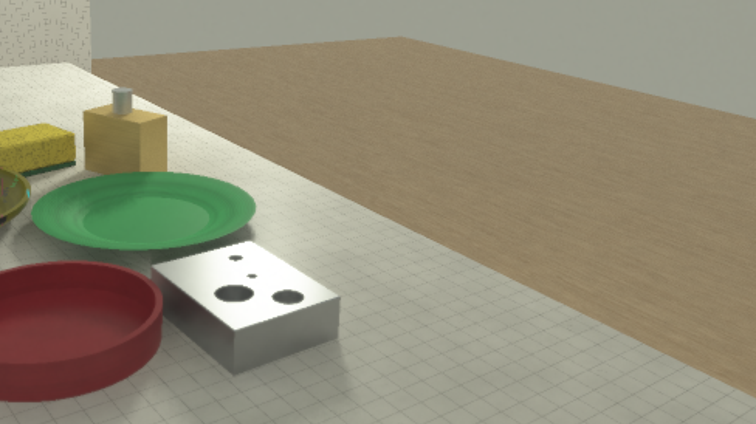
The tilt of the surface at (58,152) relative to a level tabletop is 90 deg.
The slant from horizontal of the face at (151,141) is 90 deg.
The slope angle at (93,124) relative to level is 90 deg.
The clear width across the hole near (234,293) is 28 millimeters.
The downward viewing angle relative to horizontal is 21 deg.
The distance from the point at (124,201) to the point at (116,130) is 96 millimeters.
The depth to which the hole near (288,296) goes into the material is 5 millimeters.
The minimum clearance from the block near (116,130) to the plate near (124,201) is 9 millimeters.
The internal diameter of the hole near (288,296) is 23 millimeters.
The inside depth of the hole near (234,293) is 13 millimeters.
